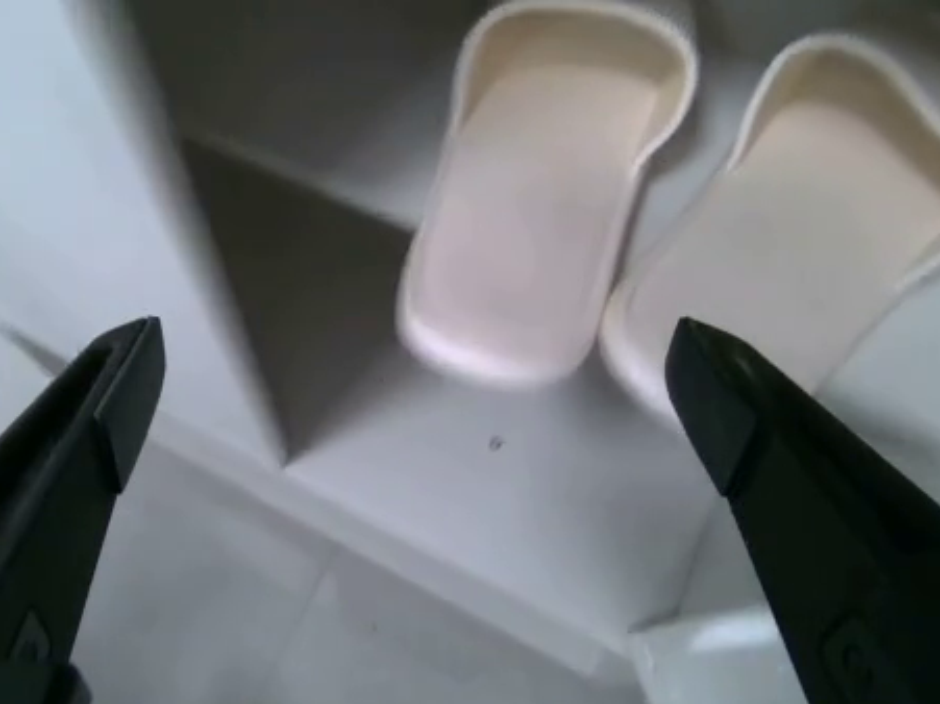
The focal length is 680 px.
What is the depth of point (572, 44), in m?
0.290
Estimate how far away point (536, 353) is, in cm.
24.3
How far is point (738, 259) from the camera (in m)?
0.262
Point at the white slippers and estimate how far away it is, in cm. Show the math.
Pixel: (557, 178)
Edge pixels: (441, 154), (629, 217)
Apparent span = √((629 − 441)² + (217 − 154)²) = 198 px
True span ≈ 8.1 cm
Depth = focal length × true span ÷ apparent span = 680 × 8.1 ÷ 198 = 27.8 cm
